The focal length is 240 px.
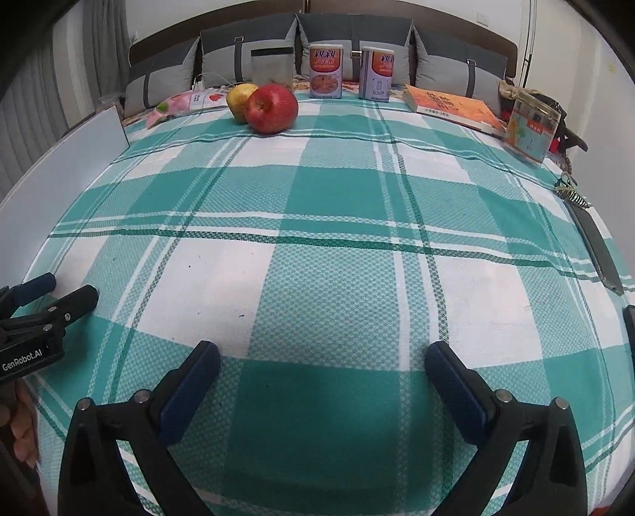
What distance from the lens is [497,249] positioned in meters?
0.154

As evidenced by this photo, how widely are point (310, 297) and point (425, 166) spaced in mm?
191

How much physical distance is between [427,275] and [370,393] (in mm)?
78

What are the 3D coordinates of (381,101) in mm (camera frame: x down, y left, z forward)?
(-342, -120, 390)

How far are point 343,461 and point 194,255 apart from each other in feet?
0.484

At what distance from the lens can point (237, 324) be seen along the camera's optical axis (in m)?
0.120

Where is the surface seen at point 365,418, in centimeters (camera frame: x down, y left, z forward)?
(6.3, -1.9, 9.3)

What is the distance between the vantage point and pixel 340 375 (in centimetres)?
10.5

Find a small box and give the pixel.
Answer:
[532, 127]

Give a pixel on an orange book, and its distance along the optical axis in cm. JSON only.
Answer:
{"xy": [448, 105], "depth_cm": 35.5}

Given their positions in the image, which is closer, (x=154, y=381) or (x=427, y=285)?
(x=154, y=381)

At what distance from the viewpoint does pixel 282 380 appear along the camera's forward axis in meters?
0.103

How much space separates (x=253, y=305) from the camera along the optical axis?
0.127m

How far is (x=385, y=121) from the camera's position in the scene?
305 mm

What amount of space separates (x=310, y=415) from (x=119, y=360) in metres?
0.115

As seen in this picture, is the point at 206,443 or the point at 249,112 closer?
the point at 206,443

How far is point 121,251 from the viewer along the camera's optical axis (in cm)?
15.1

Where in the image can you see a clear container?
[274, 66]

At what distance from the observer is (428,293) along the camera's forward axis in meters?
0.131

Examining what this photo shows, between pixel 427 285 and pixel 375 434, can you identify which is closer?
pixel 375 434
